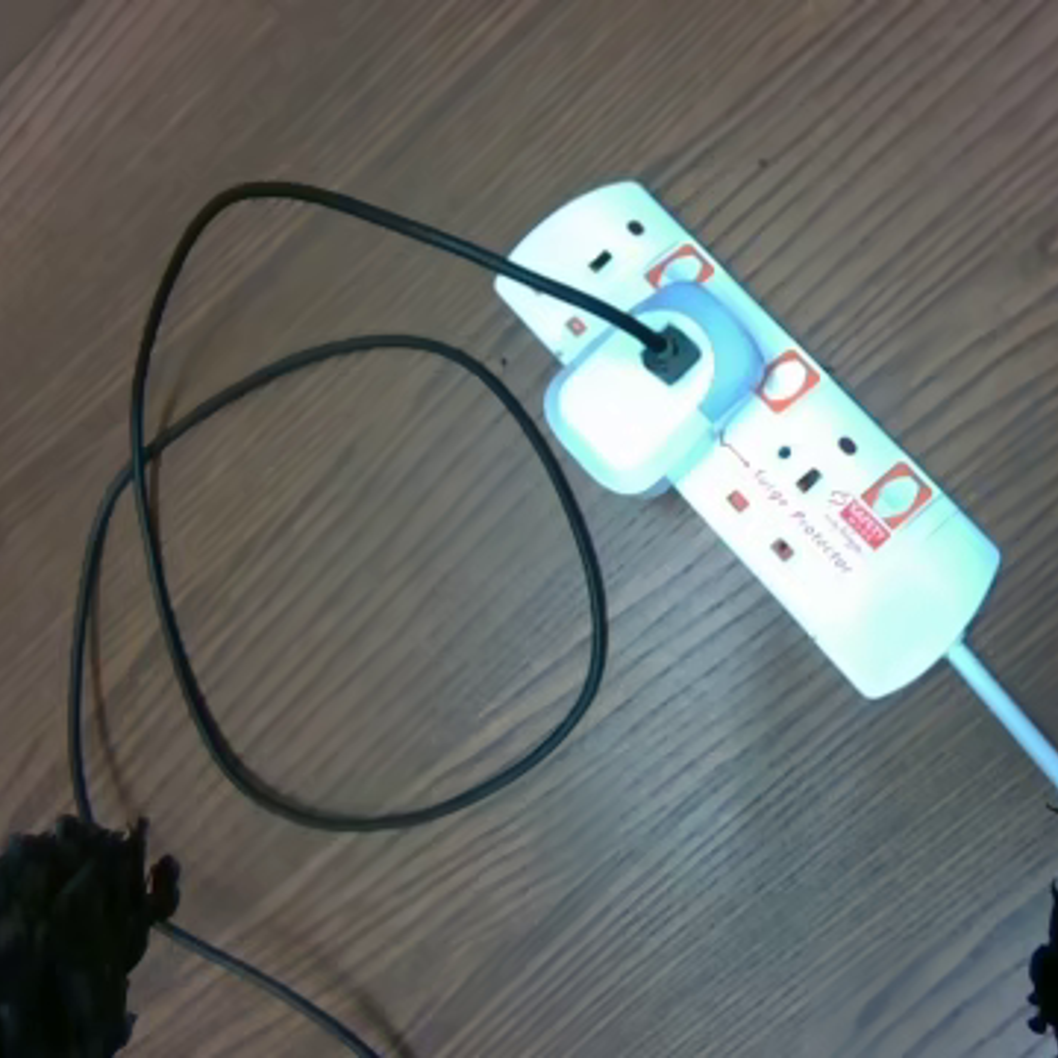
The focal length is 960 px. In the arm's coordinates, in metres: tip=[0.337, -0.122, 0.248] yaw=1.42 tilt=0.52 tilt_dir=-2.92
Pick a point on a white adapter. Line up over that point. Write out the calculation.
White adapter: at (727, 421)
Going straight down, the gripper lands at: (763, 657)
Offset right in the picture ≈ -0.008 m
Offset up in the picture ≈ 0.080 m
Picture right, in the arm's axes = (cos(yaw), sin(yaw)) = (cos(1.42), sin(1.42)) = (0.150, 0.989)
Picture up, in the arm's axes = (-sin(yaw), cos(yaw)) = (-0.989, 0.150)
Move = offset right * picture right + offset up * picture up = -0.008 * (0.150, 0.989) + 0.080 * (-0.989, 0.150) = (-0.080, 0.004) m
Goal = tip + move = (0.337, -0.122) + (-0.080, 0.004) = (0.257, -0.118) m
Length of the move = sqrt((-0.080)^2 + 0.004^2) = 0.080 m
Lined up before the move (within 0.02 m)? 0.080 >= 0.02, so no
